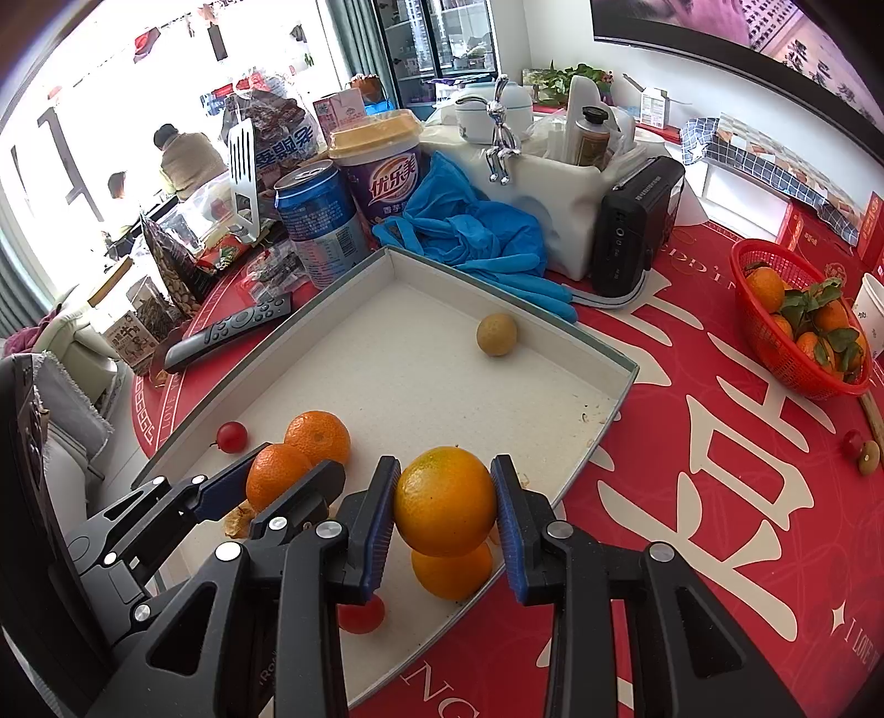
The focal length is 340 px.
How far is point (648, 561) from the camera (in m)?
0.062
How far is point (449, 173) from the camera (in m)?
0.240
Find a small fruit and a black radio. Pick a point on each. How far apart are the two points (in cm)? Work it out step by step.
Small fruit: pixel (495, 335), depth ≈ 20.4 cm
Black radio: pixel (636, 215), depth ≈ 17.2 cm
Difference in the image plane ≈ 11.8 cm
Depth difference = 20.4 - 17.2 = 3.2 cm
Straight-line distance = √(difference in the image plane² + depth difference²) = √(11.8² + 3.2²) = 12.2 cm
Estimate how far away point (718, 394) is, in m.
0.176
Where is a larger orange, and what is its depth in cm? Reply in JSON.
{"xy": [443, 500], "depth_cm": 9.4}
